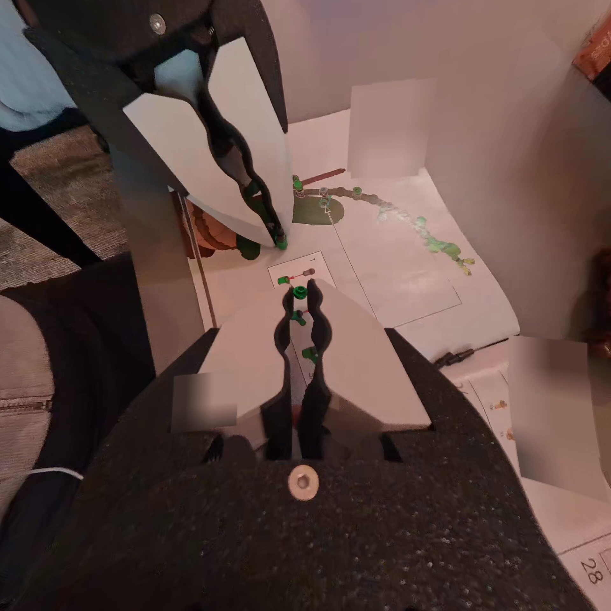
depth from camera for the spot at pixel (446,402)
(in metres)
That's 0.068 metres.
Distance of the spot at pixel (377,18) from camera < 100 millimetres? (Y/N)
N
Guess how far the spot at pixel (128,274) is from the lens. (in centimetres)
Its depth is about 30.7 centimetres.
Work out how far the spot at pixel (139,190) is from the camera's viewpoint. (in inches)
Somewhere near 7.3 inches.
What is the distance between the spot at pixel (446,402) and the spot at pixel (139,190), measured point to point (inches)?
My estimate is 8.8 inches.
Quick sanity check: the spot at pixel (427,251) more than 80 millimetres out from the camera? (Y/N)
Y
